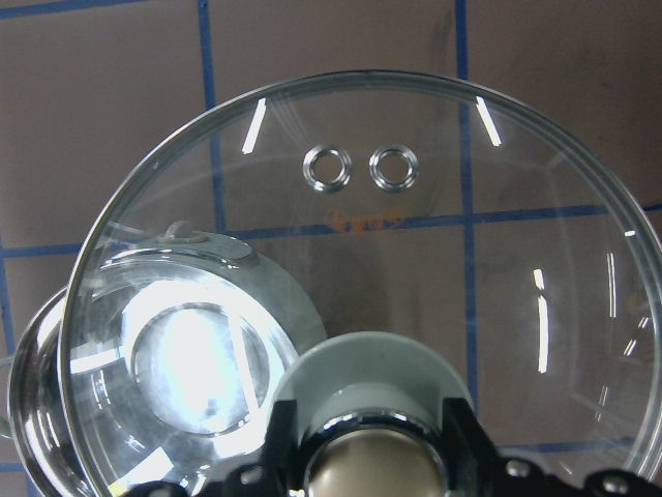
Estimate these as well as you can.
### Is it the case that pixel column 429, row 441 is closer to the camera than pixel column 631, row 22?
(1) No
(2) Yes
2

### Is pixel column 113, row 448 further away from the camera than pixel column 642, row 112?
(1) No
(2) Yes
1

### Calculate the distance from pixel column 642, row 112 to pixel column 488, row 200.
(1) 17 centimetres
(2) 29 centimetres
1

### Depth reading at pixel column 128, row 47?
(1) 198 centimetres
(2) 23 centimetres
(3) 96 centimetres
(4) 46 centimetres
4

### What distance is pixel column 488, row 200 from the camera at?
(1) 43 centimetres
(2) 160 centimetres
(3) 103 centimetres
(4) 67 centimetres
1

